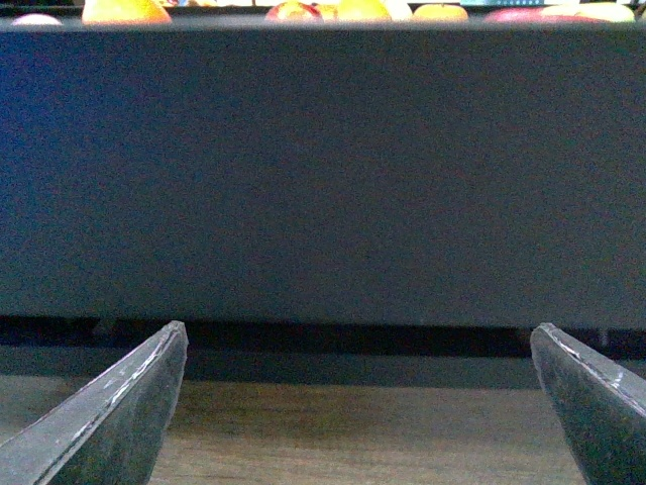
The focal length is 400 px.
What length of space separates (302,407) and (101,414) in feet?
1.656

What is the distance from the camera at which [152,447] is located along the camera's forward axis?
84 mm

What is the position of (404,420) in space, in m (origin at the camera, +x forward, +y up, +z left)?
(0.518, -0.224, -0.105)

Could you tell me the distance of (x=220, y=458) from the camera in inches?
19.08

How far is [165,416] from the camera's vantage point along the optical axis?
0.292 feet

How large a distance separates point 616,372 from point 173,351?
9.2 cm

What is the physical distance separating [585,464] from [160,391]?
9.0cm

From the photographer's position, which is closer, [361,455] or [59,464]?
[59,464]

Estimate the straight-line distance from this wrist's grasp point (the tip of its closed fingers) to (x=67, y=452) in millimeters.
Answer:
62

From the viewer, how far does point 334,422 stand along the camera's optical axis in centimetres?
51.9

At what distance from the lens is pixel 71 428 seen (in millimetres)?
63

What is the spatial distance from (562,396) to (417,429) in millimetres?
470

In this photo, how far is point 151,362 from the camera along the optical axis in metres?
0.082

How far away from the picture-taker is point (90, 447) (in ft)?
0.211

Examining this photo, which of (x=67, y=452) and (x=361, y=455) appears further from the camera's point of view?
(x=361, y=455)

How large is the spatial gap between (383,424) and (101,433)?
19.83 inches

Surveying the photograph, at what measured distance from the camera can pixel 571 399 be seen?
0.085 metres

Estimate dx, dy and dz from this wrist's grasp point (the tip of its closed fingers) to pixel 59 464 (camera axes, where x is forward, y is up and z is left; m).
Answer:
(-0.042, -0.009, 0.047)

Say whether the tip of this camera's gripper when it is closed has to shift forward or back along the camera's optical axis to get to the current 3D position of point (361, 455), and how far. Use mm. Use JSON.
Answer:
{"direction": "forward", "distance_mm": 386}

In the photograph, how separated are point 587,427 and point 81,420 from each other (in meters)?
0.095

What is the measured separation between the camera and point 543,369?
0.096m

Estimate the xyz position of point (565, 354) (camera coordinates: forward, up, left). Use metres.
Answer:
(0.087, -0.023, -0.053)

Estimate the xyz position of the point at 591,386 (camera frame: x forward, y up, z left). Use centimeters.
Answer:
(7.9, -2.8, -5.3)
